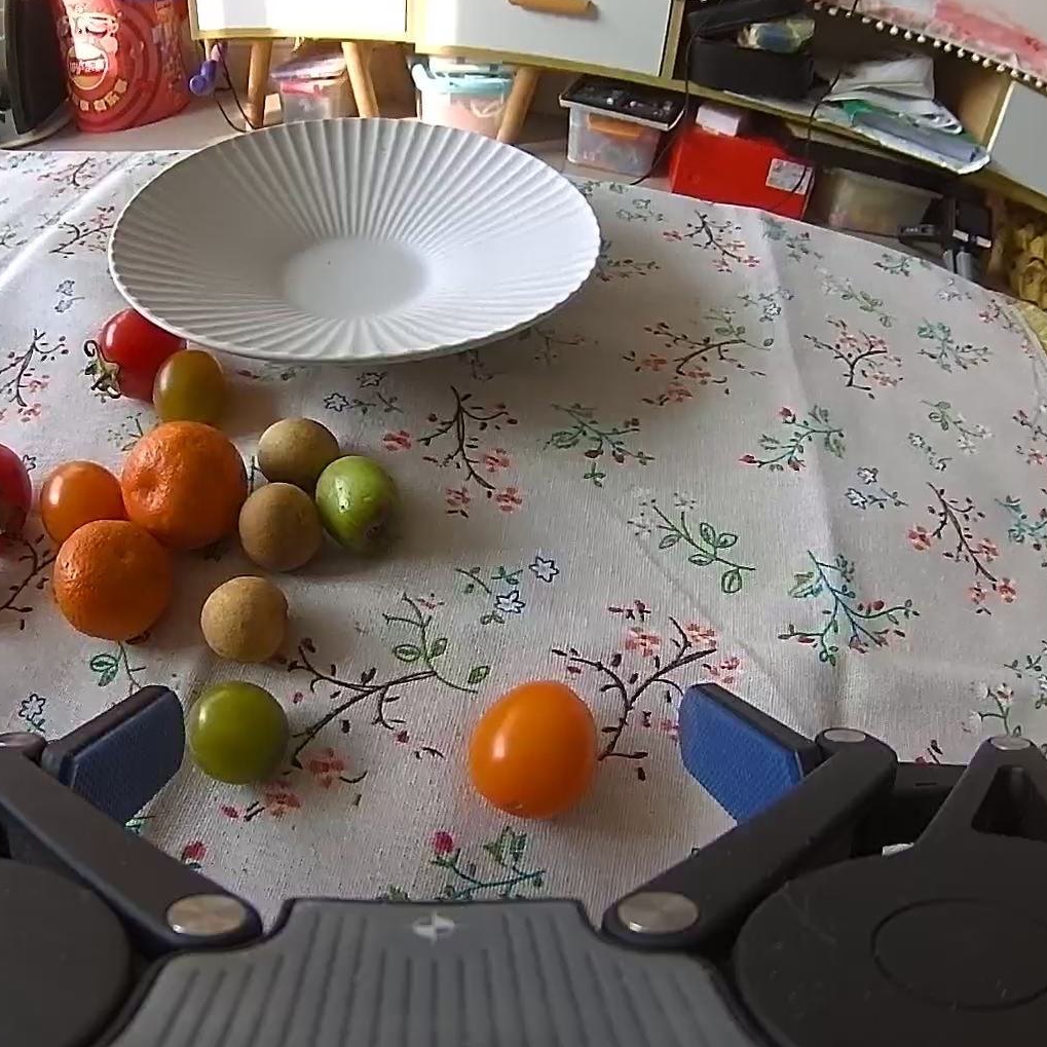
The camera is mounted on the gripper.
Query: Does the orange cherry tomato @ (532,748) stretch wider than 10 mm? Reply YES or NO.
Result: YES
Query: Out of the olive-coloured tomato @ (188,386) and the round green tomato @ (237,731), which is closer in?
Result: round green tomato
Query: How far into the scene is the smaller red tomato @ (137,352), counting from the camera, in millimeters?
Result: 267
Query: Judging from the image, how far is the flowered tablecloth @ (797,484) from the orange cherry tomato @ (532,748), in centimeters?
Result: 15.3
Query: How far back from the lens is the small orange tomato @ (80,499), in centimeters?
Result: 22.5
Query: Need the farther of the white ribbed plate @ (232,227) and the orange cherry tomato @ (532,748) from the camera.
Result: white ribbed plate
